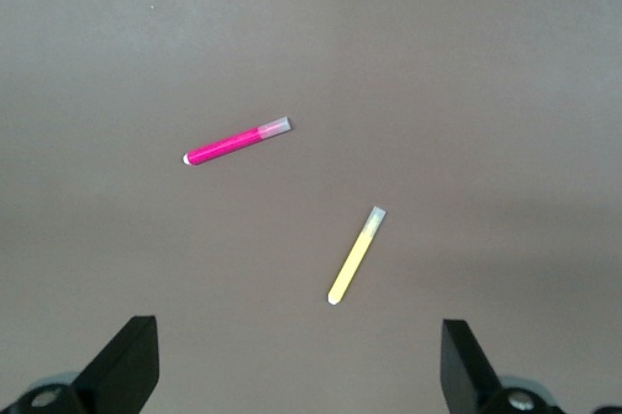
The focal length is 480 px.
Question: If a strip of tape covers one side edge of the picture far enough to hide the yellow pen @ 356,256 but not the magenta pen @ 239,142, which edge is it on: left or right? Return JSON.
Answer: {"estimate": "right"}

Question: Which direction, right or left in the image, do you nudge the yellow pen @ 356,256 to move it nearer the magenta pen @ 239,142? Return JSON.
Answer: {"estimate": "left"}

